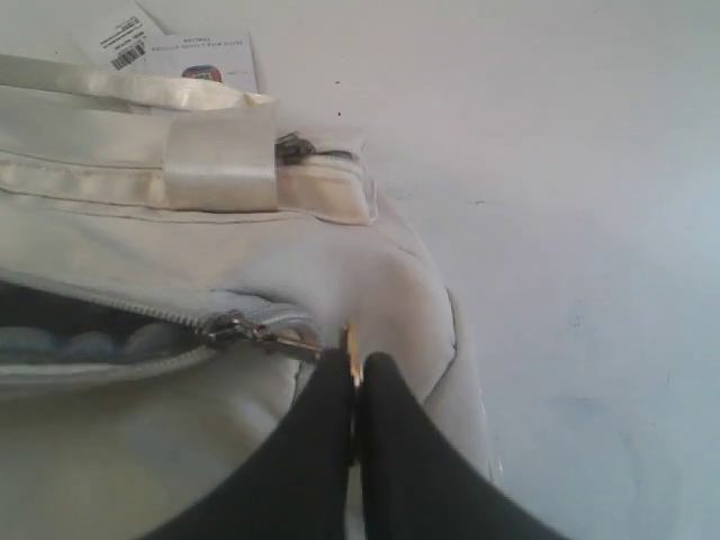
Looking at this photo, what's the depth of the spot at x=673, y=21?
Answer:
Relative to the camera, the spot at x=673, y=21 sits at a depth of 14.8 inches.
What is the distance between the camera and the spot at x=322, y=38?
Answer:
Looking through the camera, the spot at x=322, y=38 is about 14.5 inches away.
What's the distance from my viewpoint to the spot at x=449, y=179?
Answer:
The camera is separated from the spot at x=449, y=179 by 13.7 inches.
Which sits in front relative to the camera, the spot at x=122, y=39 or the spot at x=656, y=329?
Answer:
The spot at x=122, y=39 and the spot at x=656, y=329 differ in depth, and the closer of them is the spot at x=656, y=329.
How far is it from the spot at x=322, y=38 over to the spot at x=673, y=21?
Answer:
The distance separating the spot at x=322, y=38 and the spot at x=673, y=21 is roughly 9.3 inches.
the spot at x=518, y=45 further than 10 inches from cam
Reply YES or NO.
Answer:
YES
